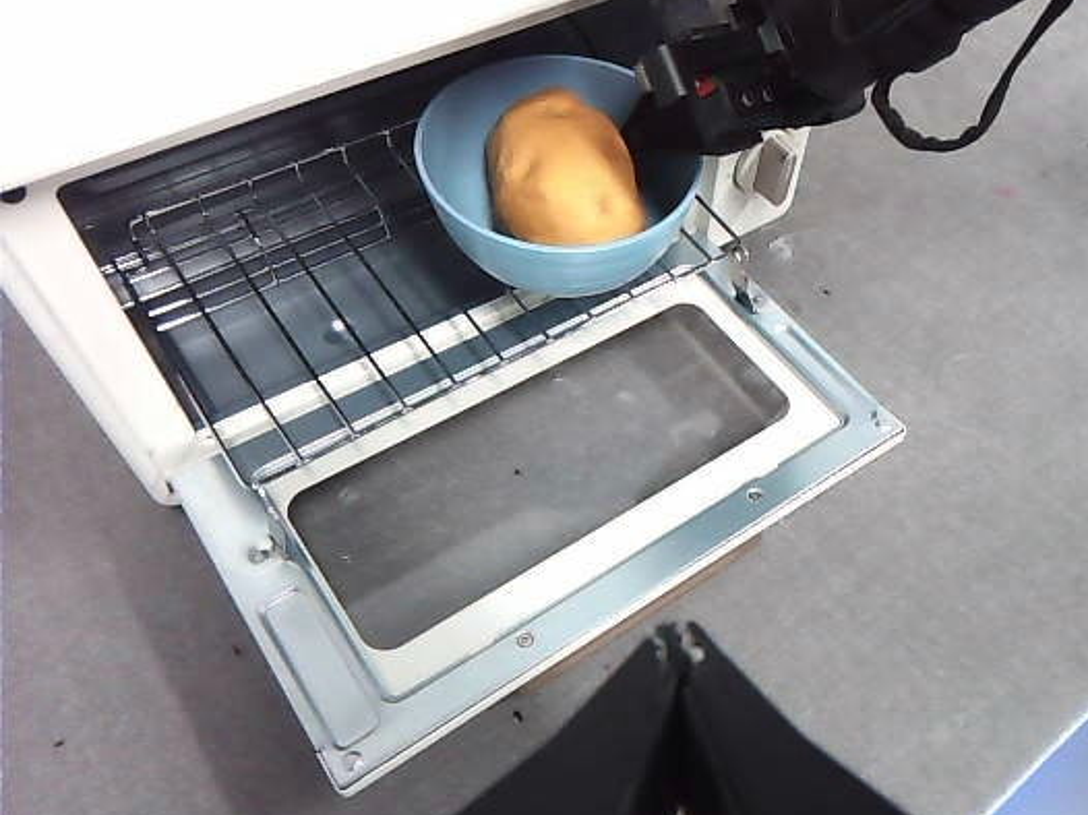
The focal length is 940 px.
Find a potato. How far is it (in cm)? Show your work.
Pixel: (563, 168)
Endpoints: (542, 89), (577, 244)
Apparent span = sqrt((577 - 542)^2 + (244 - 89)^2) = 159 px
Physical span: about 7.1 cm
Distance from the camera = focal length * physical span / apparent span = 940 * 7.1 / 159 = 42.0 cm
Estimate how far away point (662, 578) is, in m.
0.395
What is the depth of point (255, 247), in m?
0.456
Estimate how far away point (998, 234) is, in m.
0.585
